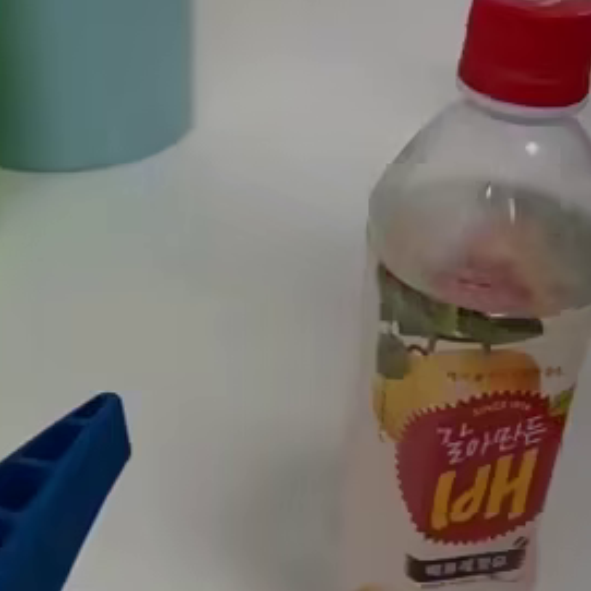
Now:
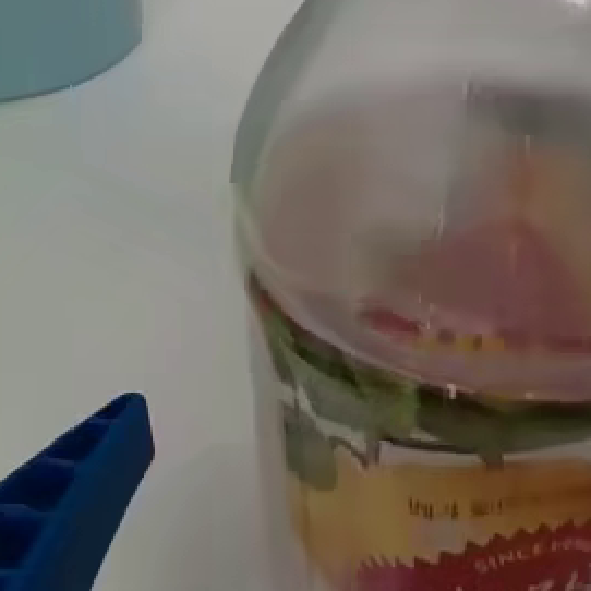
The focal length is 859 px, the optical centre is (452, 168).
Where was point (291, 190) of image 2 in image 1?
[405, 224]
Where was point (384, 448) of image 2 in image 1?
[438, 342]
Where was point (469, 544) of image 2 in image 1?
[472, 397]
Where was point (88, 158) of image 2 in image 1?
[161, 215]
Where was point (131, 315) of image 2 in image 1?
[206, 330]
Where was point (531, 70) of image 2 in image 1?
[511, 179]
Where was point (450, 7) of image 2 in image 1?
[480, 151]
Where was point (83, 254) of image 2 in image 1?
[166, 285]
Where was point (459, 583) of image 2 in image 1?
[464, 421]
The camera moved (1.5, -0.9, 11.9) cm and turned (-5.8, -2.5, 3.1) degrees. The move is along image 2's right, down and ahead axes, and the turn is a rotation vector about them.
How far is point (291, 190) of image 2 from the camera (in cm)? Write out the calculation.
Match in image 1: (405, 224)
Lens distortion: small
Corrected for the turn = (405, 224) rotated by (5.8, 2.5, -3.1) degrees = (443, 138)
Parallax in x = 443 - 291 = 152 px
Pixels from centre = 443 - 452 = -9 px
Depth = (focal length × move right - pixels from centre × move ahead) / parallax = (859 × 1.5 - (-9) × 11.9) / 152 = (1288.5 - (-107.1)) / 152 = 1395.6 / 152 = 9.2 cm
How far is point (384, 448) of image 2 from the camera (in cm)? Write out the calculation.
Match in image 1: (438, 342)
Lens distortion: small
Corrected for the turn = (438, 342) rotated by (5.8, 2.5, -3.1) degrees = (482, 253)
Parallax in y = 253 - 448 = -195 px
Pixels from centre = 253 - 168 = 85 px
Depth = (focal length × move down - pixels from centre × move ahead) / parallax = (859 × (-0.9) - 85 × 11.9) / (-195) = (-773.1 - 1011.5) / (-195) = -1784.6 / (-195) = 9.2 cm
